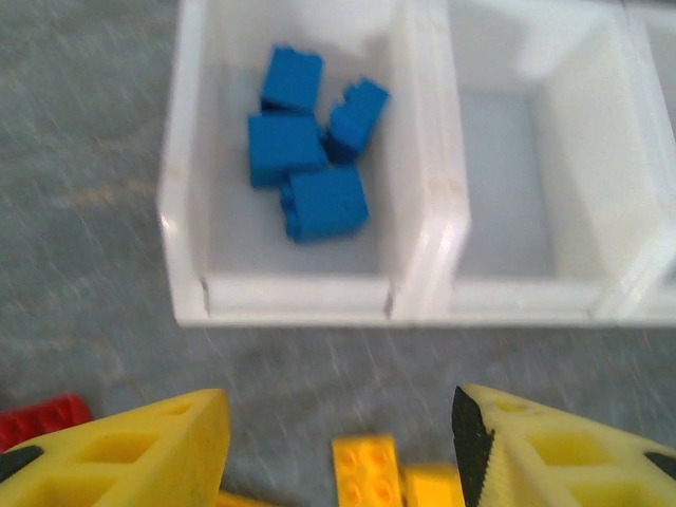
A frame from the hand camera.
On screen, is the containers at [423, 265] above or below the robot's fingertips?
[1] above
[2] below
1

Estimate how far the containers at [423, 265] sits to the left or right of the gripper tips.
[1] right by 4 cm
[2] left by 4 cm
1

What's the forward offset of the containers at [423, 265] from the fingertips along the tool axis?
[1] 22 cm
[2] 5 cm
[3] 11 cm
3

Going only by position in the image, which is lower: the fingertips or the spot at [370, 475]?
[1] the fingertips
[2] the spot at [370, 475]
2

